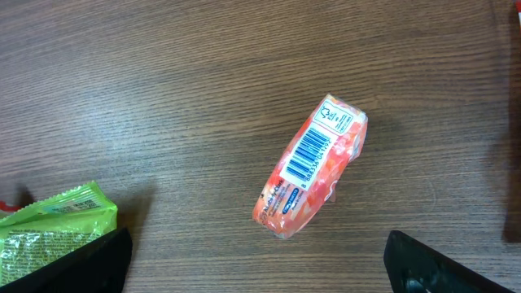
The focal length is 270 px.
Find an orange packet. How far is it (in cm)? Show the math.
Pixel: (313, 166)
Endpoints: (275, 234), (349, 105)
Size in the image = √((349 - 275)² + (234 - 105)²) = 149 px
Real size ≈ 7.2 cm
Depth = focal length × real size / size in the image = 270 × 7.2 / 149 = 13.0 cm
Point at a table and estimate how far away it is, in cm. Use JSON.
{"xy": [164, 98], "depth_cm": 20.4}
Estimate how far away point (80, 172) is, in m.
0.213
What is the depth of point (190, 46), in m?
0.204
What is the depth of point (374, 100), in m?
0.176
